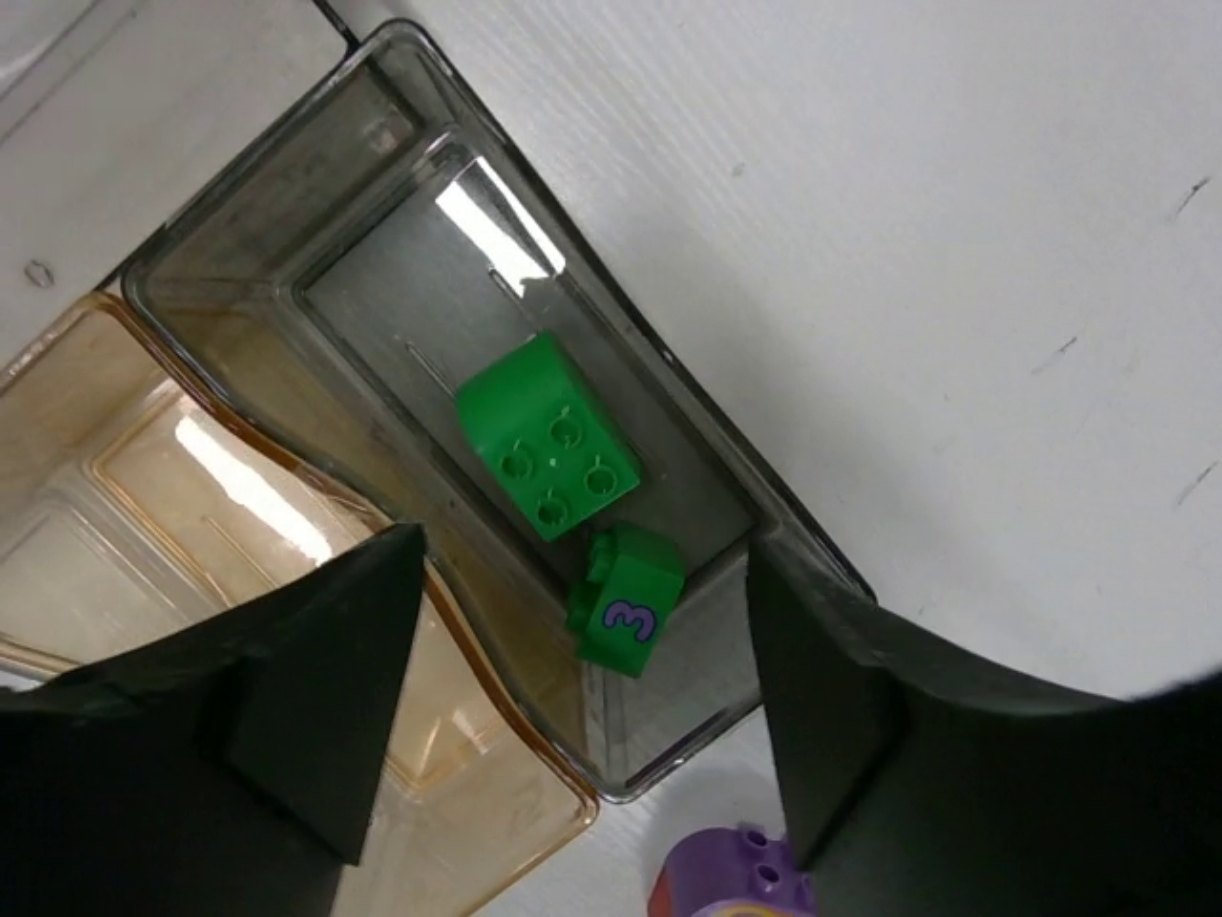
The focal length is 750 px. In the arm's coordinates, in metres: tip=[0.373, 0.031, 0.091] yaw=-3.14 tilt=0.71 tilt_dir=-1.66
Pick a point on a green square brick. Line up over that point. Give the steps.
Green square brick: pixel (550, 457)
Spot straight below the gripper: (574, 491)
Error right in the image ≈ -0.006 m
Error up in the image ≈ 0.009 m
Image right, in the arm's axes = (cos(yaw), sin(yaw)) = (cos(-3.14), sin(-3.14)) = (-1.000, -0.002)
Image up, in the arm's axes = (-sin(yaw), cos(yaw)) = (0.002, -1.000)
Move = error right × image right + error up × image up = -0.006 × (-1.000, -0.002) + 0.009 × (0.002, -1.000) = (0.006, -0.009) m
Target = tip + move = (0.373, 0.031) + (0.006, -0.009) = (0.379, 0.022) m
Distance to move = √(0.006² + (-0.009)²) = 0.011 m
Already lined up (within 0.02 m)? 0.011 < 0.02, so yes
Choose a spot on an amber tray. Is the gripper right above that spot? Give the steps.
Amber tray: pixel (287, 554)
Spot straight below the gripper: (574, 491)
Error right in the image ≈ -0.087 m
Error up in the image ≈ -0.024 m
Image right, in the arm's axes = (cos(yaw), sin(yaw)) = (cos(-3.14), sin(-3.14)) = (-1.000, -0.002)
Image up, in the arm's axes = (-sin(yaw), cos(yaw)) = (0.002, -1.000)
Move = error right × image right + error up × image up = -0.087 × (-1.000, -0.002) + (-0.024) × (0.002, -1.000) = (0.087, 0.024) m
Target = tip + move = (0.373, 0.031) + (0.087, 0.024) = (0.460, 0.055) m
Distance to move = √(0.087² + 0.024²) = 0.090 m
Lined up (within 0.02 m)? 0.090 ≥ 0.02, so no
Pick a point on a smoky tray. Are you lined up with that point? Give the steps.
Smoky tray: pixel (344, 230)
Spot straight below the gripper: (574, 491)
Error right in the image ≈ -0.062 m
Error up in the image ≈ 0.070 m
Image right, in the arm's axes = (cos(yaw), sin(yaw)) = (cos(-3.14), sin(-3.14)) = (-1.000, -0.002)
Image up, in the arm's axes = (-sin(yaw), cos(yaw)) = (0.002, -1.000)
Move = error right × image right + error up × image up = -0.062 × (-1.000, -0.002) + 0.070 × (0.002, -1.000) = (0.062, -0.070) m
Target = tip + move = (0.373, 0.031) + (0.062, -0.070) = (0.435, -0.039) m
Distance to move = √(0.062² + (-0.070)²) = 0.094 m
Lined up (within 0.02 m)? 0.094 ≥ 0.02, so no
